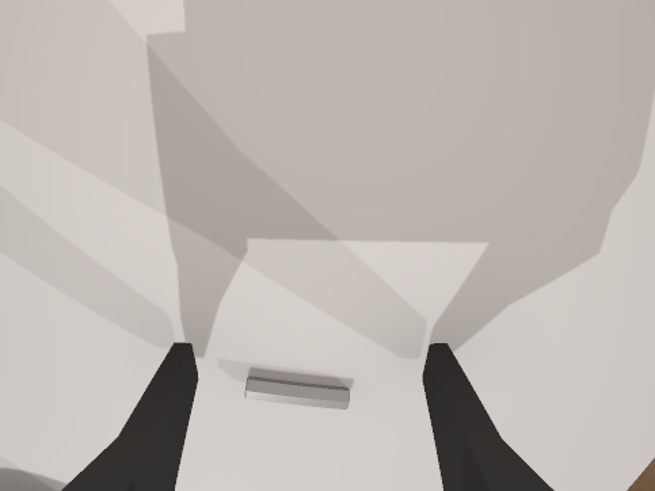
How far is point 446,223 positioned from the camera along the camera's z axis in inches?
4.23

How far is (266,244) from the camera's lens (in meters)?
0.11

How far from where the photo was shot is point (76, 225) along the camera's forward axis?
0.11m

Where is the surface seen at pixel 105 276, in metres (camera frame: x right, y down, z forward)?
(-0.062, 0.009, 0.114)

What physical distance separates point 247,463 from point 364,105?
138mm

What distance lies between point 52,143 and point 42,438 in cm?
14.4

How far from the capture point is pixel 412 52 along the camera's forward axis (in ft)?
0.29

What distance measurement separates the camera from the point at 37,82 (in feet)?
0.28

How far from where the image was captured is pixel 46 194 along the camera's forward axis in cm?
10.2

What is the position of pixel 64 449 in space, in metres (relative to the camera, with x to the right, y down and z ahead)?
(-0.117, 0.095, 0.162)

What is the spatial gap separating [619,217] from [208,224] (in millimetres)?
112

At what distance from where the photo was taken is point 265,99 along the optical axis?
0.301ft

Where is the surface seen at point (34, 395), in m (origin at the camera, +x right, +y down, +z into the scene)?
(-0.115, 0.062, 0.144)

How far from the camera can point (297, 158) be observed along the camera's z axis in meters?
0.10

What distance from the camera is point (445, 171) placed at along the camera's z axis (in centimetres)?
10.1
